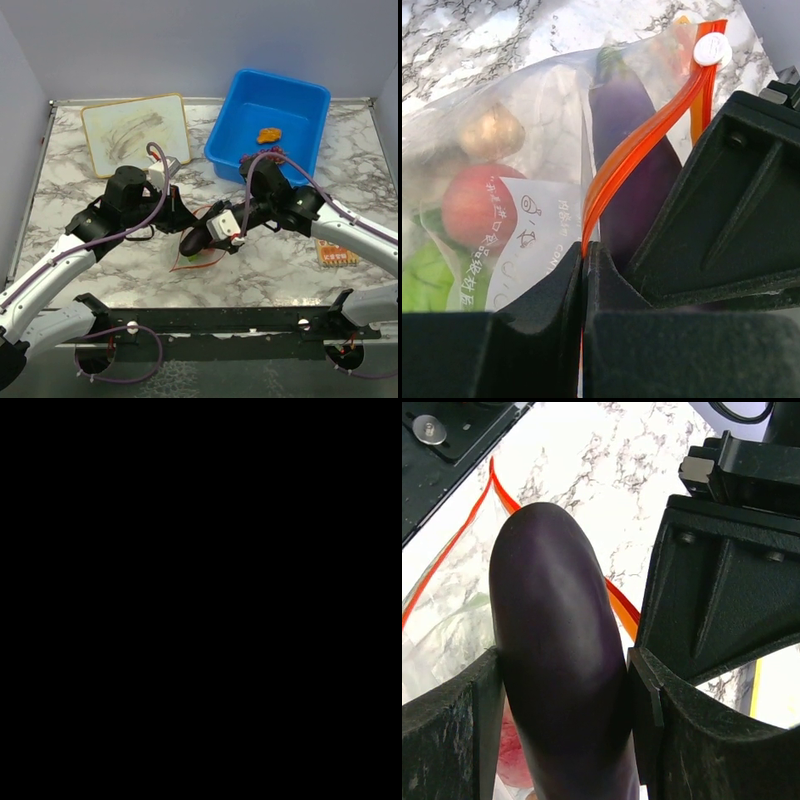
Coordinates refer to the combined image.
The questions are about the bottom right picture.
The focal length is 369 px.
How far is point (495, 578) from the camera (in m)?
0.123
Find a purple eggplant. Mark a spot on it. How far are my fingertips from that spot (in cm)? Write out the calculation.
Where the fingertips would meet: pixel (569, 653), depth ≈ 14.9 cm
Purple eggplant: pixel (559, 648), depth ≈ 11.7 cm
Forward = object depth - fingertip depth = 11.7 - 14.9 = -3.2 cm
Right of the fingertips ≈ -0.2 cm
Down from the fingertips ≈ -0.5 cm
Straight-line distance = sqrt(forward^2 + right^2 + down^2) = sqrt((-3.2)^2 + (-0.2)^2 + (-0.5)^2) = 3.2 cm
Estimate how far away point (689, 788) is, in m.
0.071
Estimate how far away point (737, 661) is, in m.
0.131
